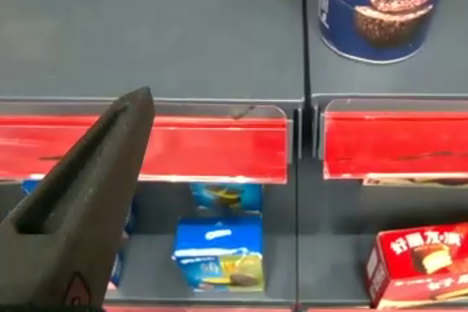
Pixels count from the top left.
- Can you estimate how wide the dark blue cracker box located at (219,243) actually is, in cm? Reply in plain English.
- Best guess: 9.6 centimetres.
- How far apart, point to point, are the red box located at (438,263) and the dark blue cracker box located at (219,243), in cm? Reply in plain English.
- That's roughly 24.9 centimetres.
